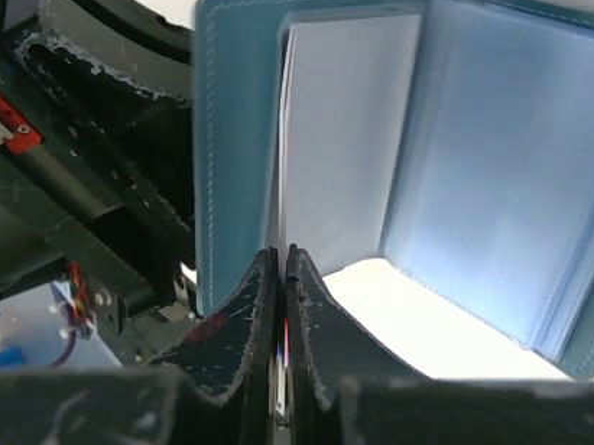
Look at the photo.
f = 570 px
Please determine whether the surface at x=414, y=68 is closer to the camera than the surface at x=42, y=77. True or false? false
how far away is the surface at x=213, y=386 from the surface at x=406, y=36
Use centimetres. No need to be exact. 13cm
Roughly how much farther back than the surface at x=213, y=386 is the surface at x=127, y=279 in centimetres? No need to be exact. 10cm
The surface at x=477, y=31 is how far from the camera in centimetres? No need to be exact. 17cm
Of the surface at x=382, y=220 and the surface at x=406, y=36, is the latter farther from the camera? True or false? false
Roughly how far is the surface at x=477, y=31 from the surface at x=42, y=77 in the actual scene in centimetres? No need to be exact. 12cm
